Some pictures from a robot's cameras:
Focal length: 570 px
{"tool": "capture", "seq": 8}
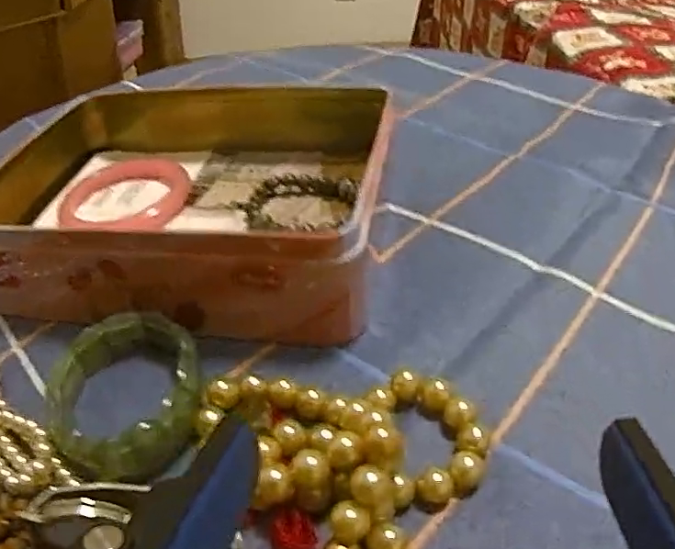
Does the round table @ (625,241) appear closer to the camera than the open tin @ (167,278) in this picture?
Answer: No.
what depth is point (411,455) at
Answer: Approximately 16.7 centimeters.
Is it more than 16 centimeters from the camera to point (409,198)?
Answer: Yes.
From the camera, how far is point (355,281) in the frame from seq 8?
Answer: Approximately 19.5 centimeters.
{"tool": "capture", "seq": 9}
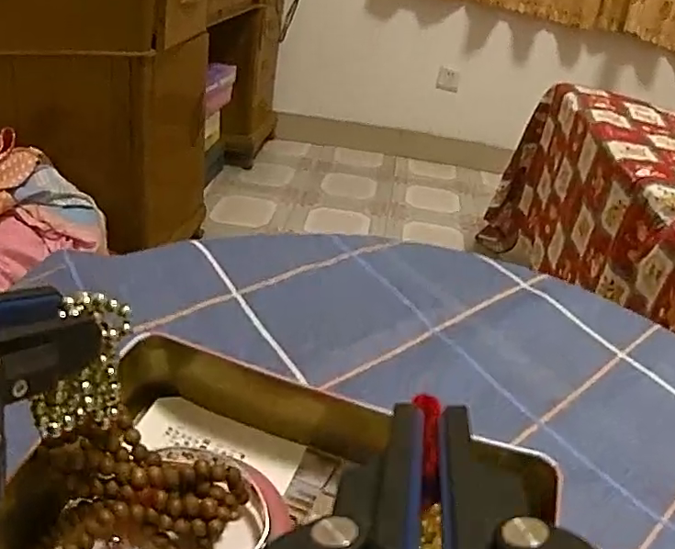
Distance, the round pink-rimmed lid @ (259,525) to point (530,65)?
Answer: Approximately 213.6 centimeters.
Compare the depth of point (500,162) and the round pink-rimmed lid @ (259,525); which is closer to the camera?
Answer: The round pink-rimmed lid @ (259,525).
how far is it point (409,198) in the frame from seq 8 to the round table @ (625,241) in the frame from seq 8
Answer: Approximately 11.3 centimeters.
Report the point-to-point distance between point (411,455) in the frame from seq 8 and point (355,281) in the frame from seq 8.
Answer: Approximately 6.3 centimeters.
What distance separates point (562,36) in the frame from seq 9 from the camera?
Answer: Approximately 189.8 centimeters.
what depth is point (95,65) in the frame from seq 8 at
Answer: Approximately 121.7 centimeters.
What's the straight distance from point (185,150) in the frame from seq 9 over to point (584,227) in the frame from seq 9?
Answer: Approximately 92.2 centimeters.
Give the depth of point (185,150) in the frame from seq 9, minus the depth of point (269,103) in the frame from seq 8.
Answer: 100.1 centimeters.
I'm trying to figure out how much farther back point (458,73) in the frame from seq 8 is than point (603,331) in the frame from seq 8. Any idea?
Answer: Approximately 22.4 centimeters.
